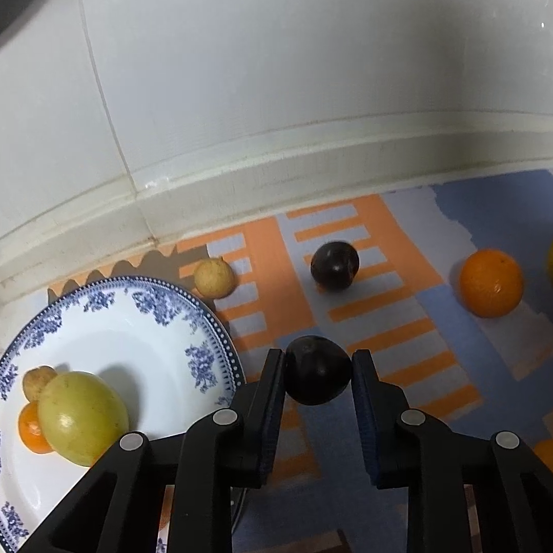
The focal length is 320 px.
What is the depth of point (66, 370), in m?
0.15
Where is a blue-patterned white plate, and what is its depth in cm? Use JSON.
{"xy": [127, 319], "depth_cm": 17.4}
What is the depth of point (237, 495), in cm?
10.1
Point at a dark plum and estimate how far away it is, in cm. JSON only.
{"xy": [317, 375], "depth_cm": 10.9}
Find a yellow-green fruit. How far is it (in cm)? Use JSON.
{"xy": [81, 416], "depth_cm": 9.9}
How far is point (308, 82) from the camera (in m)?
0.21
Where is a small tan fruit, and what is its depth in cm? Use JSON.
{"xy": [214, 278], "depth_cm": 18.0}
